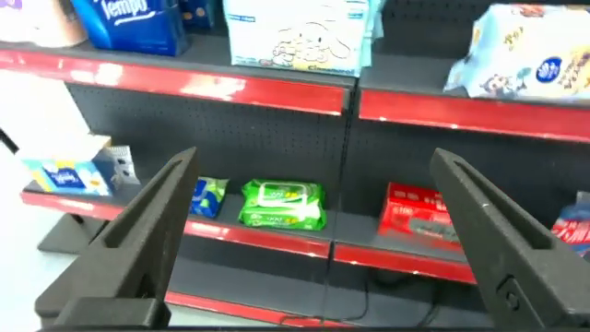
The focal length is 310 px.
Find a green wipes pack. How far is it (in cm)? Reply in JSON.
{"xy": [280, 205], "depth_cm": 70.6}
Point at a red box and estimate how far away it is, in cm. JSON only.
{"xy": [419, 214], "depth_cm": 66.4}
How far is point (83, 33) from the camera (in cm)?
52.8
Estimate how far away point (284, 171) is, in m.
0.812
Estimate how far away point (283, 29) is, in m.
0.430
